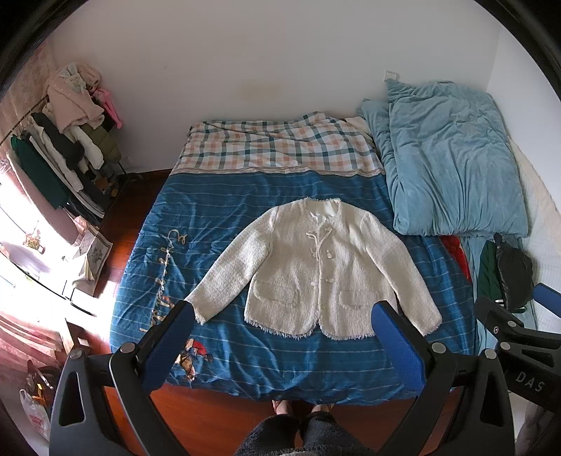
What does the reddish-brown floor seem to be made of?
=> Wood or a wood-look material
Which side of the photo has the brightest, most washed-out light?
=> The left side is the brightest and most washed out.
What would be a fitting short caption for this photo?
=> Cream jacket laid out on a bed
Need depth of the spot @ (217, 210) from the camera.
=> Estimated at 35.3 inches.
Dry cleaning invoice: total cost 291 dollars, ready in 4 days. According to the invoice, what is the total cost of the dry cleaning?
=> The total cost is 291 dollars.
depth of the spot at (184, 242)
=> 32.5 inches from the camera.
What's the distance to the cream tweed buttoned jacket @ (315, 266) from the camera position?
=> It's roughly 28.9 inches from the lens.
